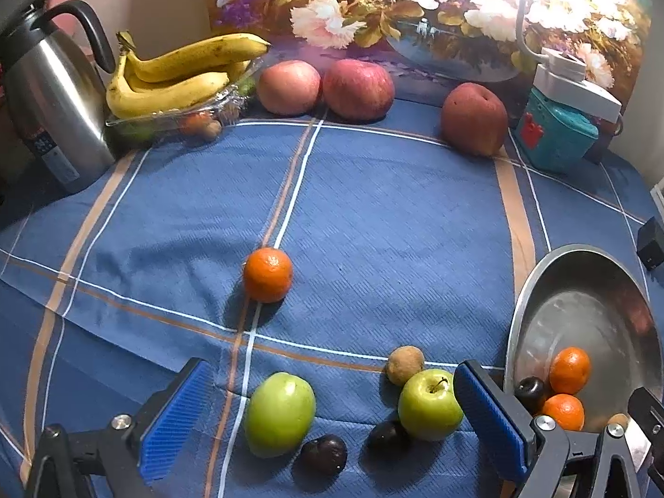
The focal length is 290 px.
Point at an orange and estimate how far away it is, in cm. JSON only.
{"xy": [268, 273], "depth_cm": 17.8}
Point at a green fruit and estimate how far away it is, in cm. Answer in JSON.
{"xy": [279, 413], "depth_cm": 13.8}
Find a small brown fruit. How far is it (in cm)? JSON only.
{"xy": [404, 365], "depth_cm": 16.2}
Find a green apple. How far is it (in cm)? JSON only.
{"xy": [429, 404], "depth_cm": 13.3}
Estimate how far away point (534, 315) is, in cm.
19.0
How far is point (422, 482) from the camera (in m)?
0.145
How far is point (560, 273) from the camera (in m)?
0.189
